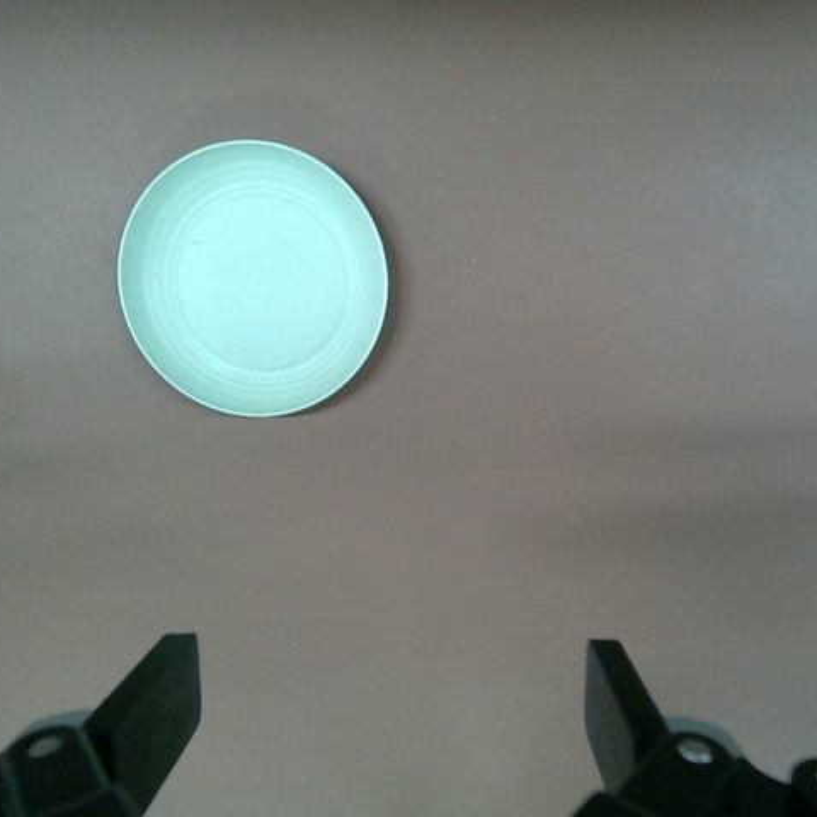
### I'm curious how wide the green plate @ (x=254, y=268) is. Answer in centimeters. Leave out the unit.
22.7

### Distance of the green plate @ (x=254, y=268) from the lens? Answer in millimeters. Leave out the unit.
568

